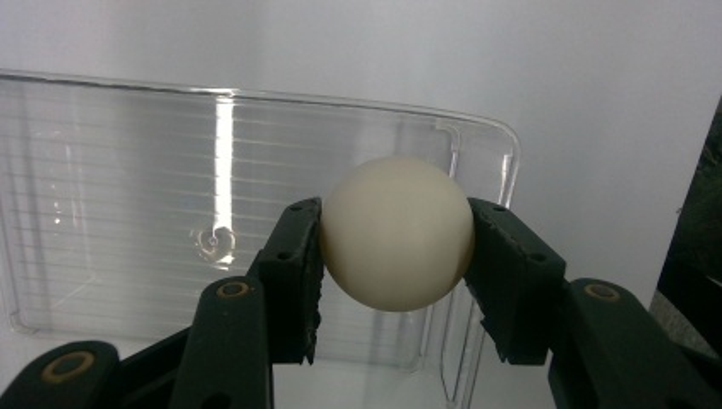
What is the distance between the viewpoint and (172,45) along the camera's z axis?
0.608 feet

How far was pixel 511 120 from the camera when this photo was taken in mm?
193

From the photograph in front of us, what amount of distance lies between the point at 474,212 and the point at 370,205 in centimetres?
2.5

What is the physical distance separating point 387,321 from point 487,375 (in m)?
0.08

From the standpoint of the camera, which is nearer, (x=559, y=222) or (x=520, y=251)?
(x=520, y=251)

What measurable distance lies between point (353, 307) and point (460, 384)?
0.09 metres

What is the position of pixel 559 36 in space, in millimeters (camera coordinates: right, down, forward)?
(98, -83, 182)

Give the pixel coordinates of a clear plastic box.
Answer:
(120,212)

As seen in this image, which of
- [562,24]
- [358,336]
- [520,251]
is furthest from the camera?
[358,336]

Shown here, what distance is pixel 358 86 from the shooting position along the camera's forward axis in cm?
19.0

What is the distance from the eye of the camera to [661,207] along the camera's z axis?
0.20 meters

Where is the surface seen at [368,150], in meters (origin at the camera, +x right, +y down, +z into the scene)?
(0.004, -0.029, 0.197)

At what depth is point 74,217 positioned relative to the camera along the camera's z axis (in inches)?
8.30

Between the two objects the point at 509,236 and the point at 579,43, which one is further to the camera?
the point at 579,43

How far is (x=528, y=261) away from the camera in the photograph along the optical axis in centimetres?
6.3

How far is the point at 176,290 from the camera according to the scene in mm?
223

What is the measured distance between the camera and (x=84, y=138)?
198 millimetres

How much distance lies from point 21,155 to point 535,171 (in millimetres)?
281
